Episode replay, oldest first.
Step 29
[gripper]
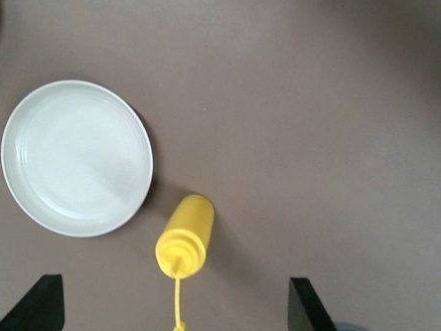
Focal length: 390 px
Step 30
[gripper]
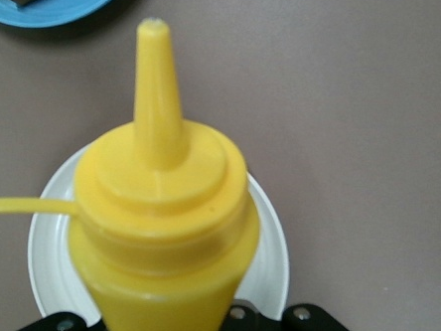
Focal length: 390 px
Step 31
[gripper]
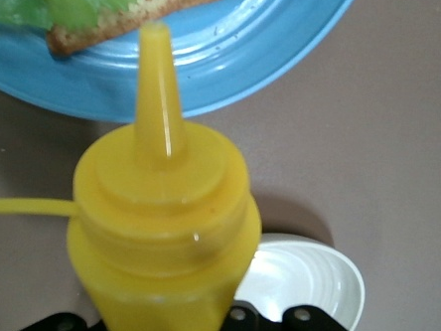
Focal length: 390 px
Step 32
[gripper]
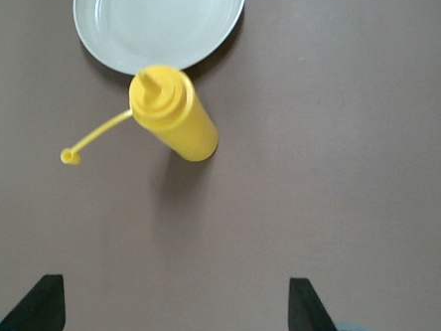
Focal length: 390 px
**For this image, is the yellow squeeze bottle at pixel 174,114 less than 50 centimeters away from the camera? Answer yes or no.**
yes

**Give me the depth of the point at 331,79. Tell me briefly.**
Around 39.1 centimeters.

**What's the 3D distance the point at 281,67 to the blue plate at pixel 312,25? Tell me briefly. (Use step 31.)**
They're about 2.3 centimeters apart.

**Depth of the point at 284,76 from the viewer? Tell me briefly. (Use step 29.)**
46.2 centimeters from the camera.

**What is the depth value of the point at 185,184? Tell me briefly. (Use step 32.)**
The depth is 39.5 centimeters.

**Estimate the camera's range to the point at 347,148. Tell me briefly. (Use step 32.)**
Around 37.7 centimeters.

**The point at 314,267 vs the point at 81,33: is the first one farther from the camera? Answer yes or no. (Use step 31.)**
yes

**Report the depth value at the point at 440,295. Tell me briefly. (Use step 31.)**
It's about 39.9 centimeters away.

